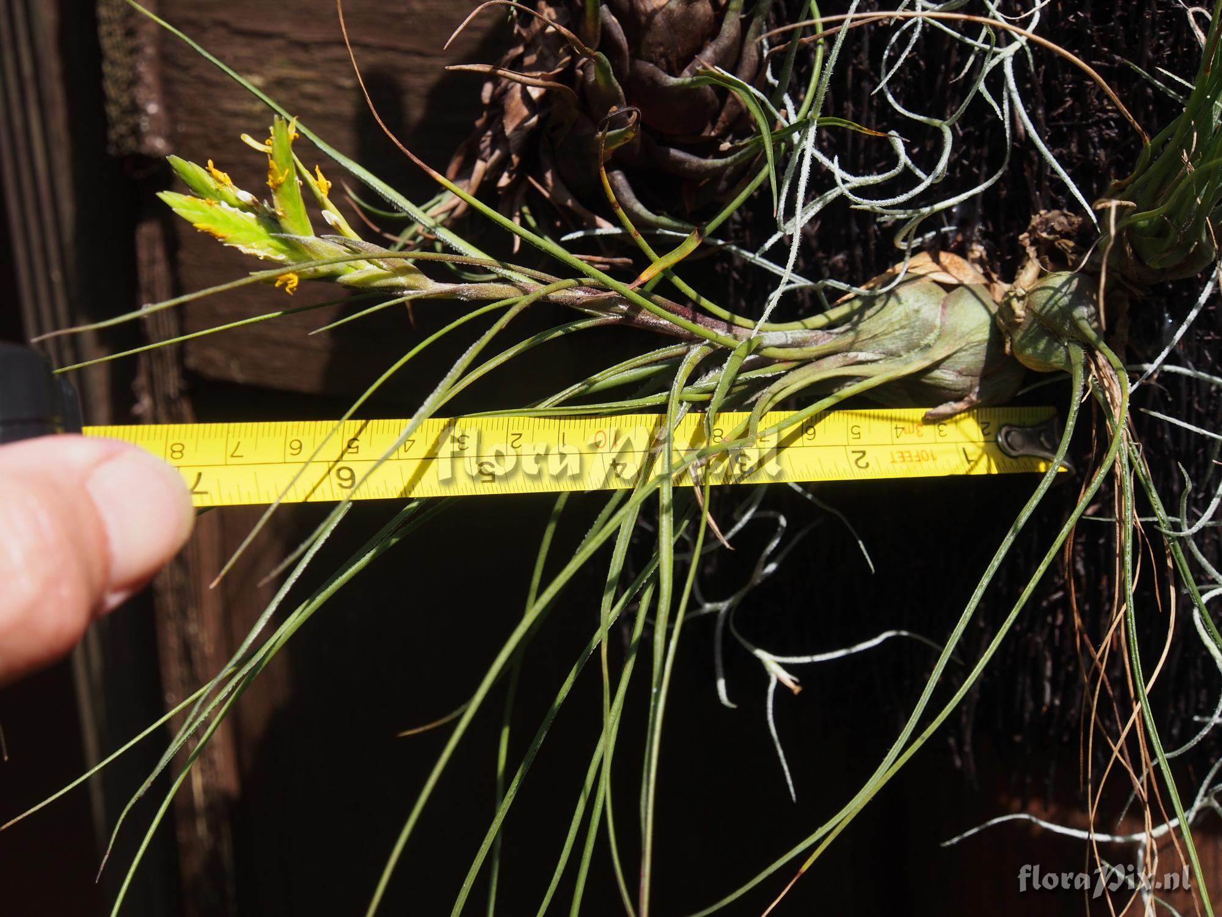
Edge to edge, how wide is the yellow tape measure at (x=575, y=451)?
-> 1.3 centimetres.
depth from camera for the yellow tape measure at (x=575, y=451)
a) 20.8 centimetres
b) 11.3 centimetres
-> a
